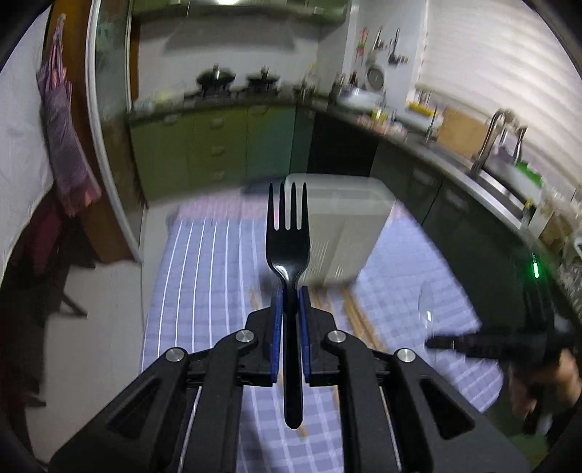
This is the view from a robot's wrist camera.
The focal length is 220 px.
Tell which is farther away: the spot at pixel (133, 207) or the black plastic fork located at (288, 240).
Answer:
spot at pixel (133, 207)
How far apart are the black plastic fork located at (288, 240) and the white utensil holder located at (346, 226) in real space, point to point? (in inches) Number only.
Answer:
6.5
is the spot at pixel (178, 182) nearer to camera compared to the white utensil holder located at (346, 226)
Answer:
No.
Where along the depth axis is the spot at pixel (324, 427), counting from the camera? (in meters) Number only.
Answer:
0.200
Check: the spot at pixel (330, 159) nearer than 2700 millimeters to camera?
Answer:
Yes.
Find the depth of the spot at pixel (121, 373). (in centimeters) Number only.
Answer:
70.3
